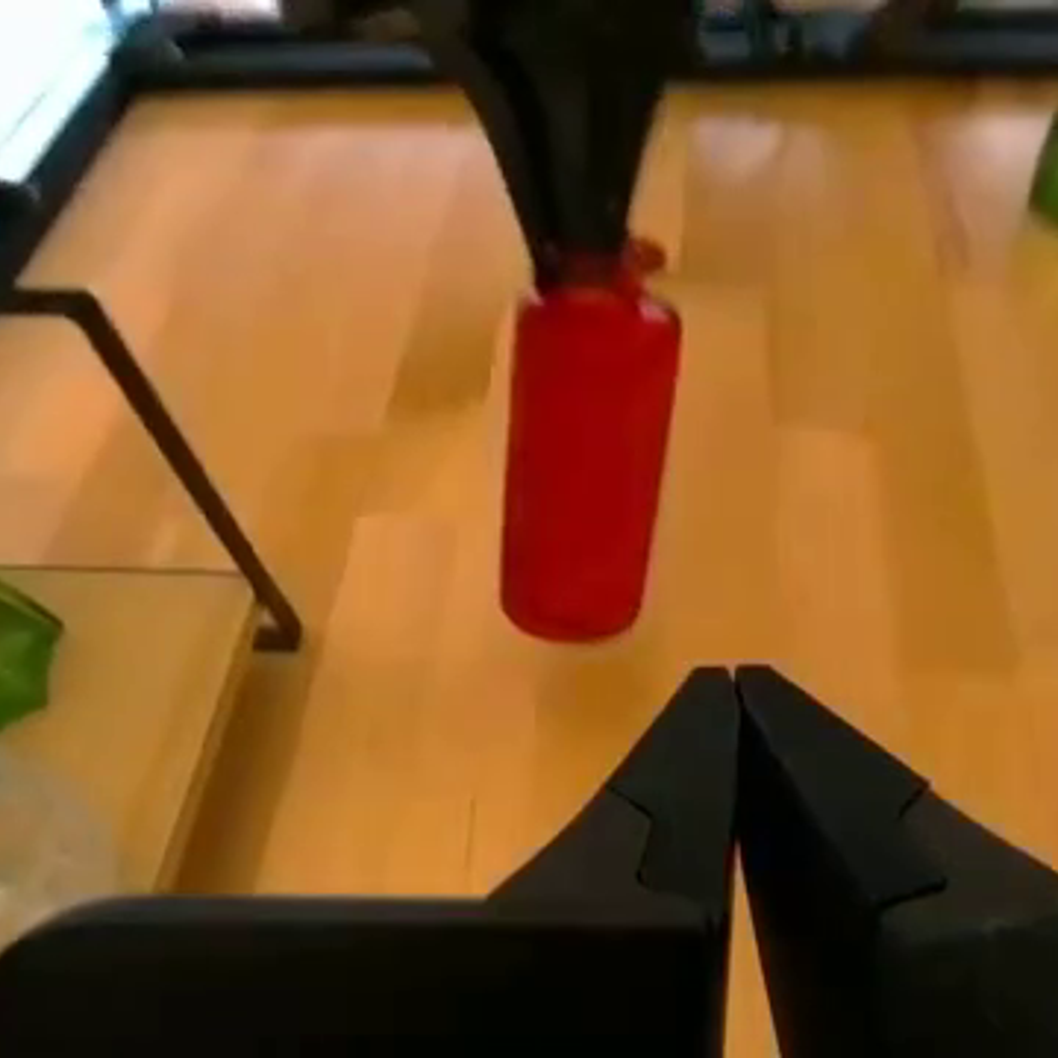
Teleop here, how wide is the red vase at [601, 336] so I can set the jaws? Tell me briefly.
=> The span of the red vase at [601, 336] from edge to edge is 4.8 centimeters.
